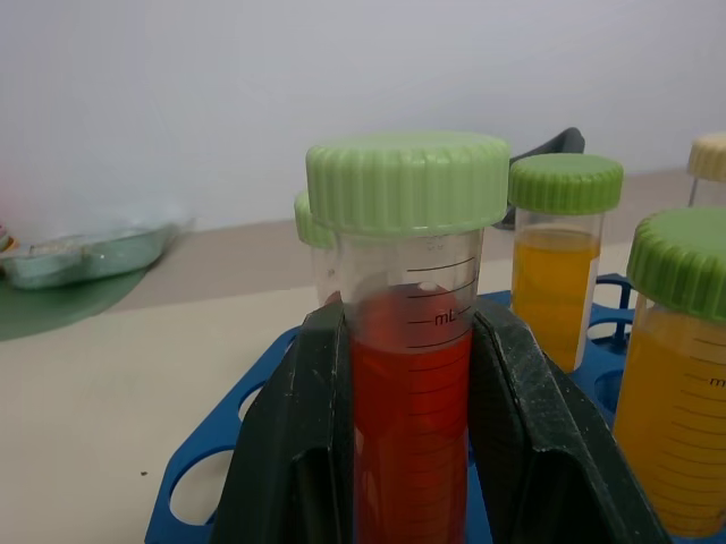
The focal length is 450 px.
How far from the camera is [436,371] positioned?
7.8 centimetres

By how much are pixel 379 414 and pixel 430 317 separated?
0.02 metres

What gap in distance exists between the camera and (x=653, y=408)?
0.340 feet

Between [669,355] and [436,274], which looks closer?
[436,274]

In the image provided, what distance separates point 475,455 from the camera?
0.08 m

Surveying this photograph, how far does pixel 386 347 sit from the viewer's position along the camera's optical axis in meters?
0.08

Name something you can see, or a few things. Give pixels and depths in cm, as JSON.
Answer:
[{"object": "red tube", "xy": [411, 385], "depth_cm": 7.9}]

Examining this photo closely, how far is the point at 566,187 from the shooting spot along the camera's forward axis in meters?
0.14

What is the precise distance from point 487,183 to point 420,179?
12 millimetres

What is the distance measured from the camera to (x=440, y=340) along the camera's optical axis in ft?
0.25

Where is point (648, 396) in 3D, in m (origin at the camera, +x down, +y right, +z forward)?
(0.029, 0.066, 0.104)

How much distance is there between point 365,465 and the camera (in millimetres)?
90

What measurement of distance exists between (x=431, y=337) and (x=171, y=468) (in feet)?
0.34

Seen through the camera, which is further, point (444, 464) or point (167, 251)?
point (167, 251)

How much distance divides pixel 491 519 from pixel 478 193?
51 millimetres

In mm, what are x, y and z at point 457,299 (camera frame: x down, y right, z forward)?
(4, 16, 76)

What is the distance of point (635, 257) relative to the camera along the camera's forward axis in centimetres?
9.9

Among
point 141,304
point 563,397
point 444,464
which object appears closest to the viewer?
point 563,397
